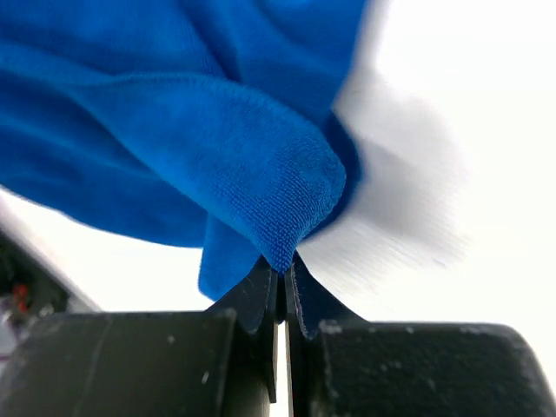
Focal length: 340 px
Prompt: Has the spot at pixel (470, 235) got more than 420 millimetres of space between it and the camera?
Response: No

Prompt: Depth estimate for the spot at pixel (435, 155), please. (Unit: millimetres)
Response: 181 millimetres

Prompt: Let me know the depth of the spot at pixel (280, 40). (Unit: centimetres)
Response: 18.2 centimetres

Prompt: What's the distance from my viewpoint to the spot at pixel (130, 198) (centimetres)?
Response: 24.2 centimetres

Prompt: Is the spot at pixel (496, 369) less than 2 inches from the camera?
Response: Yes

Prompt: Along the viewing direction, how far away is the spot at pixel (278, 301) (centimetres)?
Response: 9.9 centimetres

